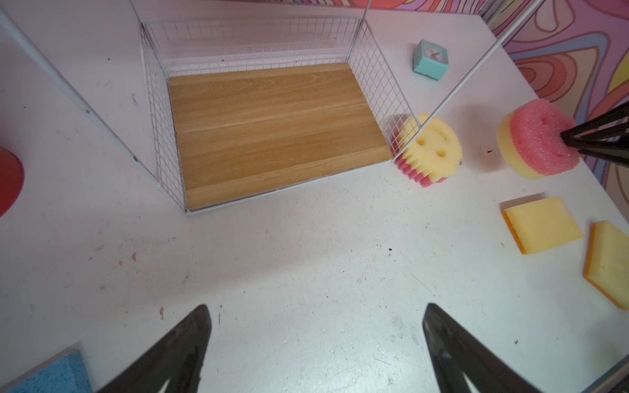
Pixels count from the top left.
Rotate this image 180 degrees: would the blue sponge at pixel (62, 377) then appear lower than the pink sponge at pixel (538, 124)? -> no
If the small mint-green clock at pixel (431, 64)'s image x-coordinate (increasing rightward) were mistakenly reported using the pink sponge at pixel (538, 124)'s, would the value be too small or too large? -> too large
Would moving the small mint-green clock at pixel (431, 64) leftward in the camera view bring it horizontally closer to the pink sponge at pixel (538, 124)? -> no
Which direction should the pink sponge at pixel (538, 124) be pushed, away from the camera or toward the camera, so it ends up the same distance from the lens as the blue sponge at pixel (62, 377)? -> toward the camera
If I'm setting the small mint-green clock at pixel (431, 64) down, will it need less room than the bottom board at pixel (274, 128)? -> yes
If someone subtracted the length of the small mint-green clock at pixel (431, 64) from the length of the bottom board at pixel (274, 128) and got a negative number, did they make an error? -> yes
